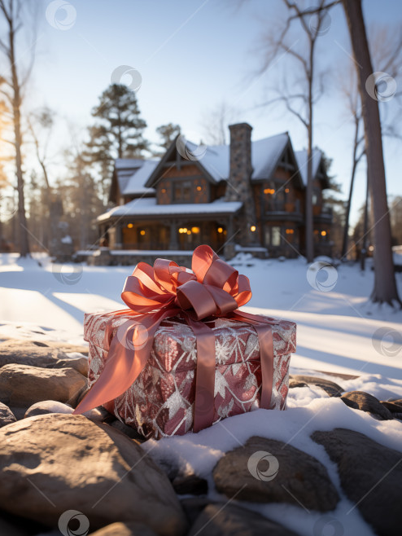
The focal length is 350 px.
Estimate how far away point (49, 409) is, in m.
1.895
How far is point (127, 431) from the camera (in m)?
1.807
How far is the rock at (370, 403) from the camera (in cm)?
218.8
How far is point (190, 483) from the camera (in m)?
1.375
